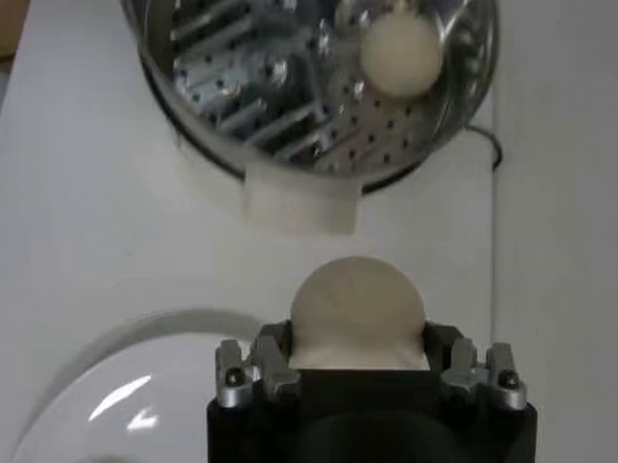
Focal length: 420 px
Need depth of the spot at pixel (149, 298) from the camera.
45.4 cm.
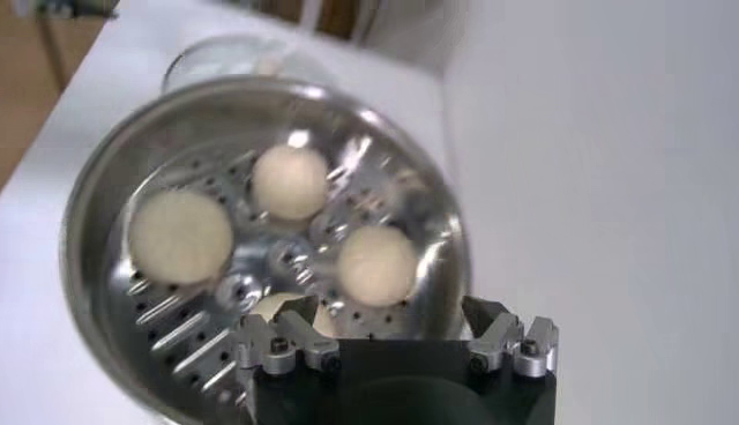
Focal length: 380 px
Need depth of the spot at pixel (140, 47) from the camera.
58.8 cm.
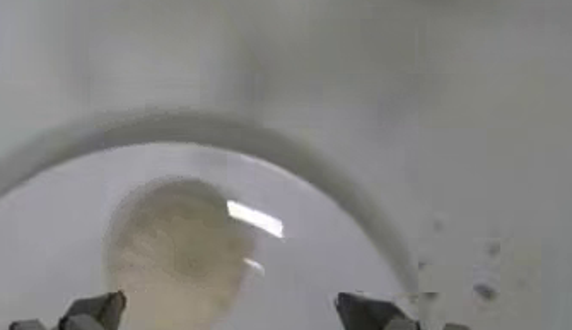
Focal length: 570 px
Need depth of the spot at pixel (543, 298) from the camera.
41.5 cm.
